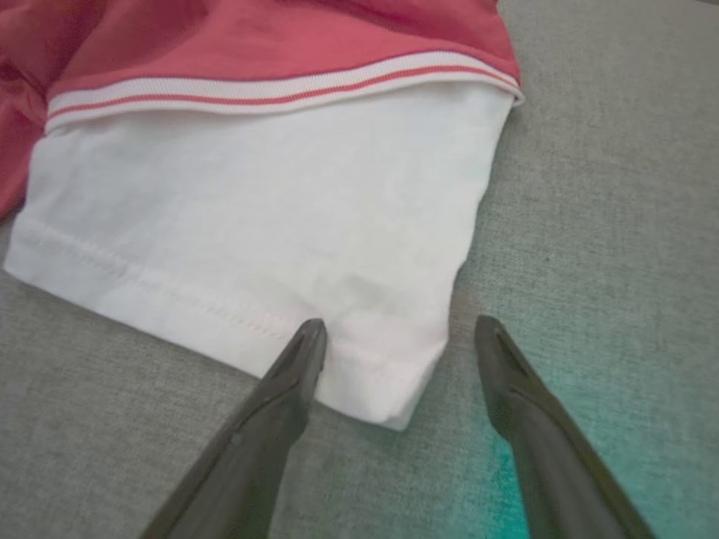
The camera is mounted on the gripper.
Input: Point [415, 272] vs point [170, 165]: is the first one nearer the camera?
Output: Yes.
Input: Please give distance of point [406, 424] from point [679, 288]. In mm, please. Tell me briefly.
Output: Approximately 94 millimeters.
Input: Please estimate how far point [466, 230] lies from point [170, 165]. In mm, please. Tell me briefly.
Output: Best guess: 98 millimeters.
